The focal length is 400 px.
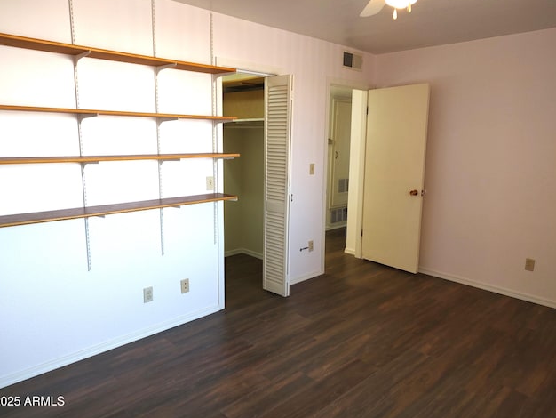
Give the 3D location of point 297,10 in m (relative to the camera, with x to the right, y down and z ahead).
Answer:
(0.15, -1.55, 3.12)

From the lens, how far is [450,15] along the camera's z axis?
3.22m

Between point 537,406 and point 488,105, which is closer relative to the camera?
point 537,406

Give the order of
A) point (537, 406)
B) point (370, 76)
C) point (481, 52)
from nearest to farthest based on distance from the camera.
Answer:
point (537, 406) < point (481, 52) < point (370, 76)

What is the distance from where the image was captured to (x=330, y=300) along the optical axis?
3.86 meters

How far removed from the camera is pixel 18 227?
2.42 meters

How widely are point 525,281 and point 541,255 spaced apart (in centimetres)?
30

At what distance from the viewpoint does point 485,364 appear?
9.20 ft

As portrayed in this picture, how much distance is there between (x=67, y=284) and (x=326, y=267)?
116 inches

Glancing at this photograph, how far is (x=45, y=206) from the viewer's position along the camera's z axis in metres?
2.52

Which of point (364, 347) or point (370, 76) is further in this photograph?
point (370, 76)

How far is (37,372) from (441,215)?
13.1ft

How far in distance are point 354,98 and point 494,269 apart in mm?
2529

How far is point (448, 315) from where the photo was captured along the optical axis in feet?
11.7

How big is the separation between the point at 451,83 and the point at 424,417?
335 centimetres

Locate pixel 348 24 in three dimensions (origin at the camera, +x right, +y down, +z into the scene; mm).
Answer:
(614, -1600, 3477)

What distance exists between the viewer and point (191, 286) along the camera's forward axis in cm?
336

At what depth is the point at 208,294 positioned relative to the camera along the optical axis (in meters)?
3.48

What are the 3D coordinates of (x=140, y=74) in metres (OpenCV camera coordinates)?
(-0.97, -0.96, 2.84)

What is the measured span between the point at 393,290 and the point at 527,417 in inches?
74.7

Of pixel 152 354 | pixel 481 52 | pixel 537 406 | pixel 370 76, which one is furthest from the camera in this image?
pixel 370 76

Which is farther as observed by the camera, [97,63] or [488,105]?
[488,105]

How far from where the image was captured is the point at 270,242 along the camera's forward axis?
3898 millimetres
